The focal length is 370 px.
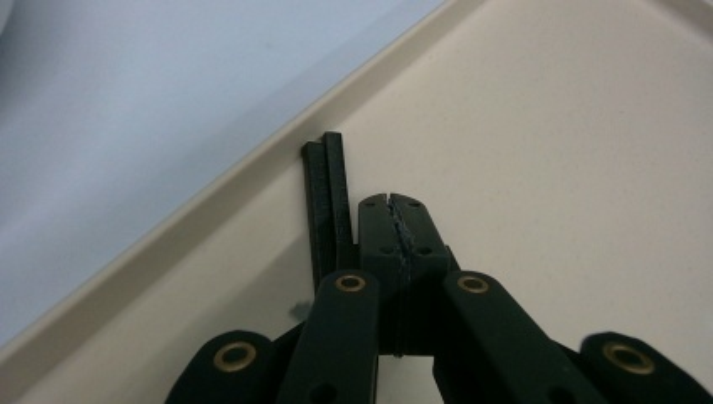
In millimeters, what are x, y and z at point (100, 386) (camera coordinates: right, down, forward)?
(-64, 46, 91)

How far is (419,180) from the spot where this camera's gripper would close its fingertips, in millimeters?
26

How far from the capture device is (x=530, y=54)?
0.169 m

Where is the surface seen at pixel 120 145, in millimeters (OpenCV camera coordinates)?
(-77, -19, 119)

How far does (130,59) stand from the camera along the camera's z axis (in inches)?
5.21

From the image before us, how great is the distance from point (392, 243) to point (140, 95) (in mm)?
107

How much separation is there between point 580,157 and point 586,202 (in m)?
0.021

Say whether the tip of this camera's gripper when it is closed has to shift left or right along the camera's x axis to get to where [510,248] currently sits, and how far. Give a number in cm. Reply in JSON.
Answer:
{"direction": "right", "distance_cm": 4.4}

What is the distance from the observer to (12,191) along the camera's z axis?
107 millimetres

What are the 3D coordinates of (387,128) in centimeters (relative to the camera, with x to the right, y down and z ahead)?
(1.2, -2.8, 13.8)

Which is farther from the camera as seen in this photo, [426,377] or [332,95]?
[332,95]

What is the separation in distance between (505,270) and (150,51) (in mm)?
151

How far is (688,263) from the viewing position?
0.138m

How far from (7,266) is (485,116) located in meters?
0.164

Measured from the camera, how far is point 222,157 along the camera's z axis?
0.404ft

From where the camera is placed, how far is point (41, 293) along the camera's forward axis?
98mm

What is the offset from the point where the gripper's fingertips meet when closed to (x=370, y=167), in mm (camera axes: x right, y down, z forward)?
(-5, -20, 16)

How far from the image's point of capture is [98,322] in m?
0.095

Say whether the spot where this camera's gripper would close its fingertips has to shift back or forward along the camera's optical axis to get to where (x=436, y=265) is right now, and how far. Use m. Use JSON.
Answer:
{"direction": "back", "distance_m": 0.038}

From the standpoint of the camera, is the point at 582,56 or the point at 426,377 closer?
the point at 426,377

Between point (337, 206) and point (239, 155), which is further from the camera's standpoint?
point (239, 155)

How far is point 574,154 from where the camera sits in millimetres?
149

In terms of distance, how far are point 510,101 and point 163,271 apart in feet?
0.474

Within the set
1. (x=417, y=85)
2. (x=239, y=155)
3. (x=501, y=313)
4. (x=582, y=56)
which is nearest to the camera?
(x=501, y=313)

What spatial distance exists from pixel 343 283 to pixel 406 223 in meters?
0.025

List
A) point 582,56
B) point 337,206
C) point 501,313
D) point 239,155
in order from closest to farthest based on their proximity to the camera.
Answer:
point 501,313, point 337,206, point 239,155, point 582,56

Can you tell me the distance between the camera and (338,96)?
0.431ft
